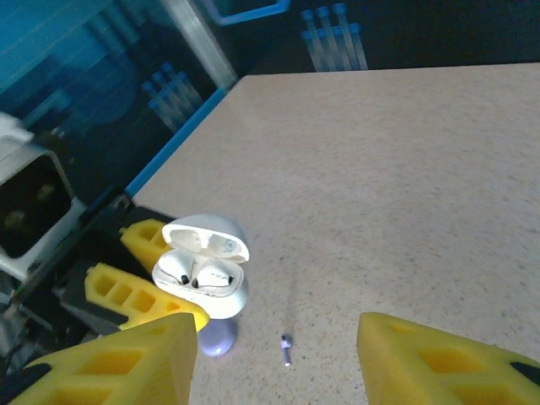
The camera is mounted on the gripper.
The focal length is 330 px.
What's the distance to the table located at <396, 161> from the camera position? 0.474 m or so.
From the camera, how far is the spot at <138, 78>? It's about 0.792 m away.
Camera distance of the spot at <439, 14>? It's 0.503 m away.
Say the depth of the spot at <151, 130>. I'd say 0.844 m.
I'd like the distance from the camera to the spot at <144, 191>. I'd say 0.750 m.
Estimate how far from the lens the spot at <159, 131> is. About 0.859 m.
I'm checking: the spot at <308, 45> further than 0.3 m from the camera? Yes.
